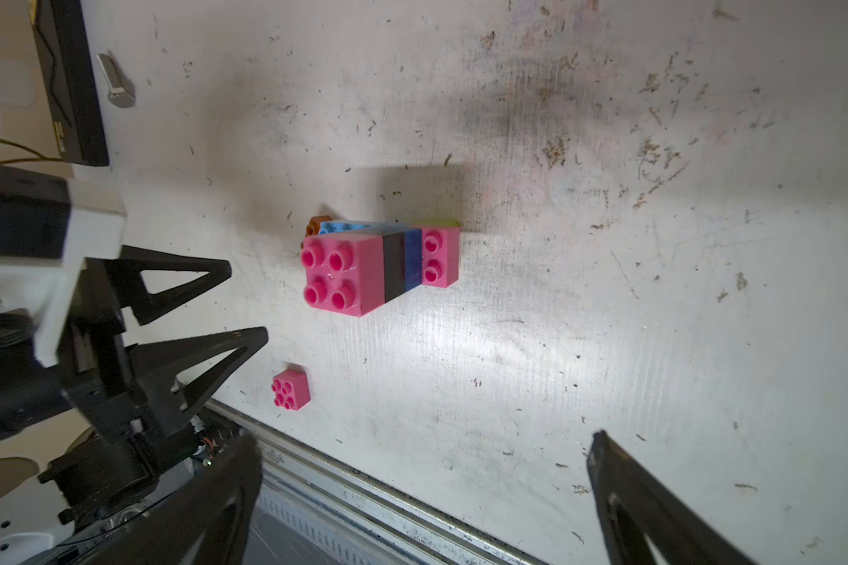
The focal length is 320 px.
The glossy pink brick near (440, 238) is located 11 cm from the end effector's fingertips.
